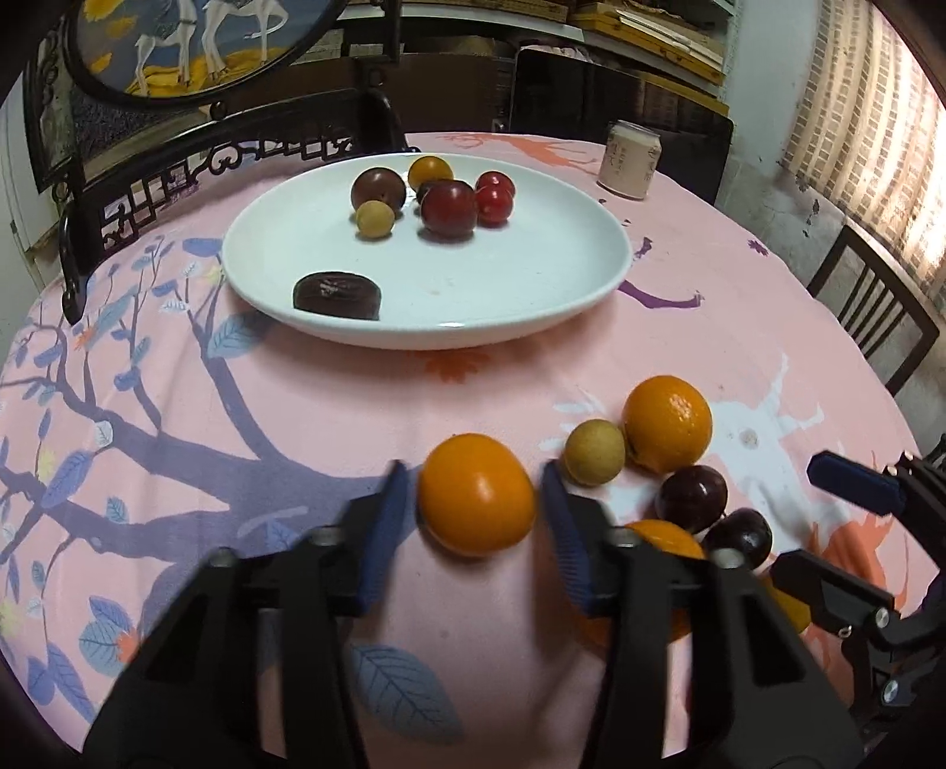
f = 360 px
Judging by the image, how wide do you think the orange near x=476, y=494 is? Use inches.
1.4 in

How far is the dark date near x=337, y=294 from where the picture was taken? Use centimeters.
14.0 cm

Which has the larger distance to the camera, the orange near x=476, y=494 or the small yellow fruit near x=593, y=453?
The small yellow fruit

